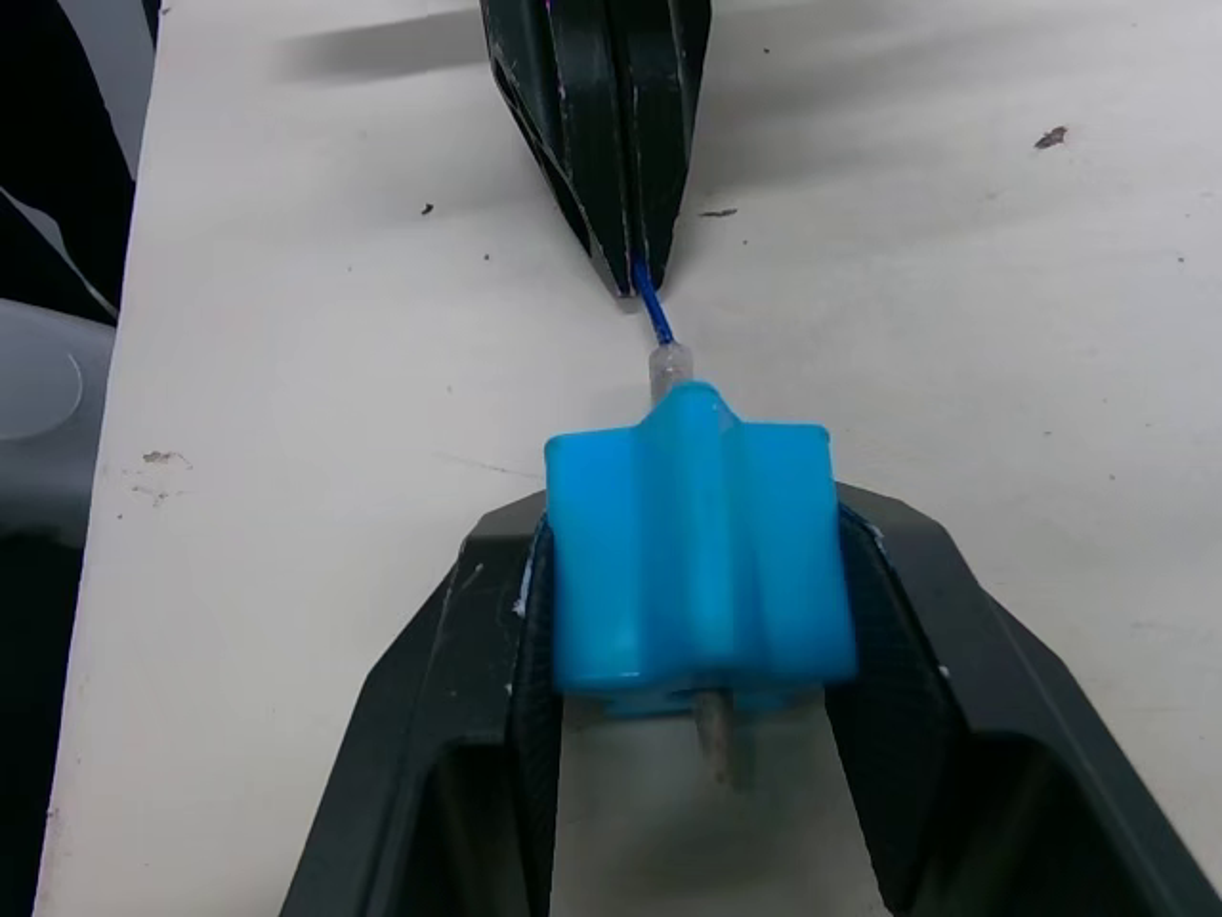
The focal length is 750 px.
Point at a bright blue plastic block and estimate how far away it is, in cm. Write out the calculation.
Location: (694, 516)
Edge pixels: (553, 553), (838, 538)
Apparent size = √((838 − 553)² + (553 − 538)²) = 285 px
Real size ≈ 3.0 cm
Depth = focal length × real size ÷ apparent size = 750 × 3.0 ÷ 285 = 7.9 cm
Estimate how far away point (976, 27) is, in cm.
14.8
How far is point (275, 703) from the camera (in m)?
0.096
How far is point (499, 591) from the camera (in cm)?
6.9
